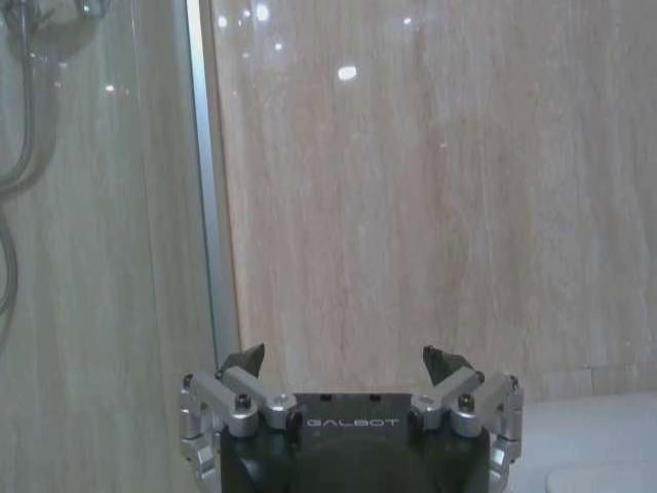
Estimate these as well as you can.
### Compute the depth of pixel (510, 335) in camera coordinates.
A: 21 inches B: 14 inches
A

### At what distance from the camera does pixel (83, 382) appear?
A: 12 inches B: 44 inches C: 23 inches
C

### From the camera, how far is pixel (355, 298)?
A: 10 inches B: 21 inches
B

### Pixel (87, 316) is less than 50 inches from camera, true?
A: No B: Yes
B

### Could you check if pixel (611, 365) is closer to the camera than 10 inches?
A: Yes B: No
B

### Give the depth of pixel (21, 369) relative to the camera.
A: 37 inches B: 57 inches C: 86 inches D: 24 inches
D

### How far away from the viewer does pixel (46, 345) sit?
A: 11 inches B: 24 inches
B

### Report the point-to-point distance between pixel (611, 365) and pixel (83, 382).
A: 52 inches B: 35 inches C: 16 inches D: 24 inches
B

